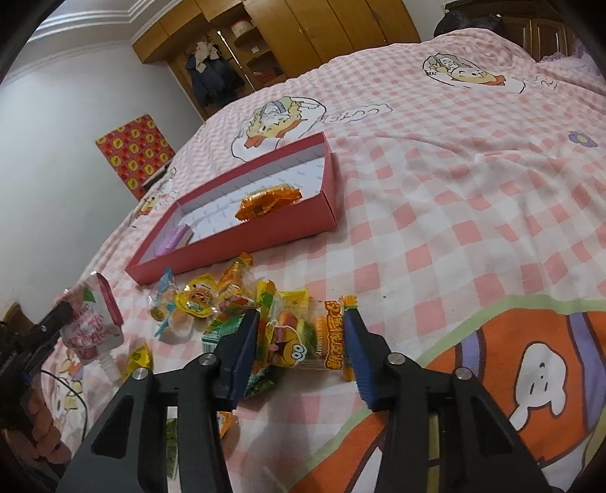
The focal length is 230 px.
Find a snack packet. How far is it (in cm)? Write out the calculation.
Position in the image: (264, 201)
Endpoints: (236, 213), (294, 187)
Size in the image = sqrt((294 - 236)^2 + (213 - 187)^2) = 64 px
True size: about 4.7 cm
Depth = focal length * true size / size in the image = 230 * 4.7 / 64 = 16.9 cm
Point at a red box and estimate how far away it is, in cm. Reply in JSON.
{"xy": [306, 160], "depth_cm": 29.9}
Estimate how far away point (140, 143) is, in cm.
175.8
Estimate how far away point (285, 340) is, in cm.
10.4
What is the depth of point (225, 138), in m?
0.608
